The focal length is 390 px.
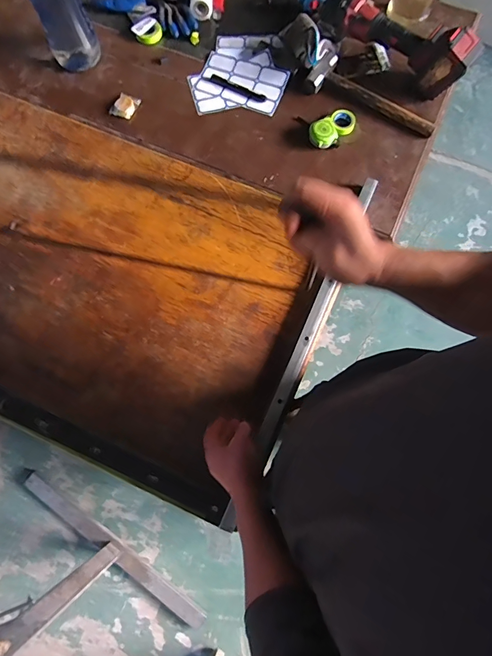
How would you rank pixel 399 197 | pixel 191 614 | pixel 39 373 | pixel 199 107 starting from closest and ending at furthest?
1. pixel 39 373
2. pixel 399 197
3. pixel 199 107
4. pixel 191 614

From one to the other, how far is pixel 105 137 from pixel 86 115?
0.079m

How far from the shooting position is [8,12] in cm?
104.4

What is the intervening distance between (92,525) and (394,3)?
5.937 ft

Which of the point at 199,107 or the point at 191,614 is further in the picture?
the point at 191,614

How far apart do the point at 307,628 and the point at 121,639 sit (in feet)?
4.184

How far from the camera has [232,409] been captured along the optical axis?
2.431 feet

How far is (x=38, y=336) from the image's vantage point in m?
0.773

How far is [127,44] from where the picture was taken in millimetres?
974

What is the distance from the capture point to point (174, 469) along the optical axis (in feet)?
2.327

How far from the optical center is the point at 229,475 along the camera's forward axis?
569 mm

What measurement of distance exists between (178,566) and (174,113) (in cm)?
140.5

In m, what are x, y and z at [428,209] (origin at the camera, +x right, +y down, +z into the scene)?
(0.756, -0.492, 1.602)

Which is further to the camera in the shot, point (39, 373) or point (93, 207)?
point (93, 207)

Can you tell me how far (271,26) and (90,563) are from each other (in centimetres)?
155.6

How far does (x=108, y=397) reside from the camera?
0.746 metres

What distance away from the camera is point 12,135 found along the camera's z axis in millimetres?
900

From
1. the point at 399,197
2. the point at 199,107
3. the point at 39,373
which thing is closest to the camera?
the point at 39,373

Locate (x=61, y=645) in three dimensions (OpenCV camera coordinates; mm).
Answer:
(-616, 1058, 1289)

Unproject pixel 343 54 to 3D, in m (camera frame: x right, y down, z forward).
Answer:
(0.239, -0.670, 0.947)

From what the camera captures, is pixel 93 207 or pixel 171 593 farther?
pixel 171 593

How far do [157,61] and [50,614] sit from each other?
1.326 metres

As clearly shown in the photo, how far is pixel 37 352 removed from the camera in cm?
76.3
